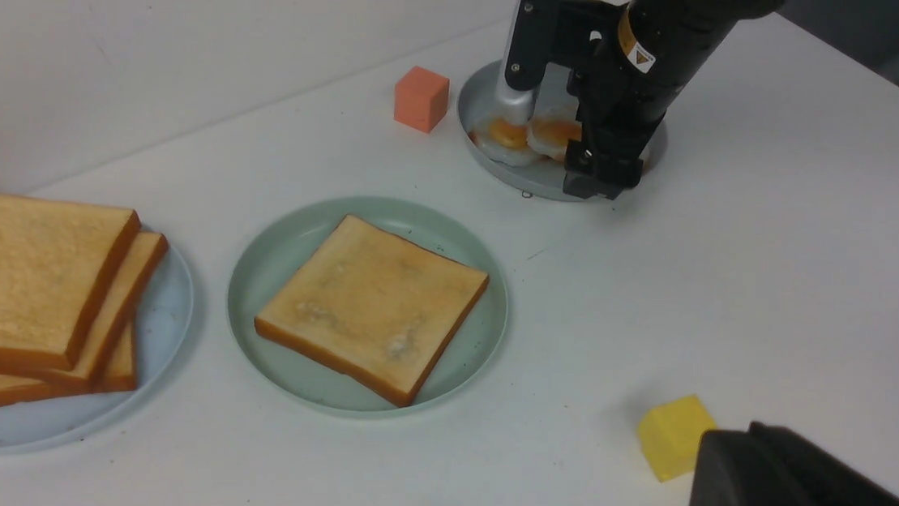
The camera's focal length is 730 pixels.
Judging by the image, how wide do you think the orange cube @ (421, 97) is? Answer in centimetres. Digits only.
4.9
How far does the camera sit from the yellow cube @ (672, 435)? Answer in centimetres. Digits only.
43.3
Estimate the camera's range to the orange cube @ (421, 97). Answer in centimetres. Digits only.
60.9
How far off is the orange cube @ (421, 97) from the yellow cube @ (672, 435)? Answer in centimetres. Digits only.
34.2
